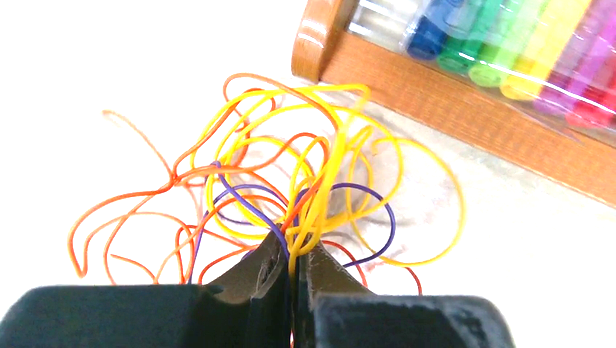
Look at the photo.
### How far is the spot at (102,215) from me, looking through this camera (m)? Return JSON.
{"estimate_m": 0.180}

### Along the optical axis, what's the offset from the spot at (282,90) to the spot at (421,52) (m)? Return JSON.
{"estimate_m": -0.031}

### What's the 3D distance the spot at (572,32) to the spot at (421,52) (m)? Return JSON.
{"estimate_m": 0.046}

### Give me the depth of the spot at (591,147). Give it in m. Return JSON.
{"estimate_m": 0.114}

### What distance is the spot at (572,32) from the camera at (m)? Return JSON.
{"estimate_m": 0.099}

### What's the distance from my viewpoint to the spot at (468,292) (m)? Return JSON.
{"estimate_m": 0.159}

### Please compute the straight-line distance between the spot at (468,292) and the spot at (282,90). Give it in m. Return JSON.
{"estimate_m": 0.137}

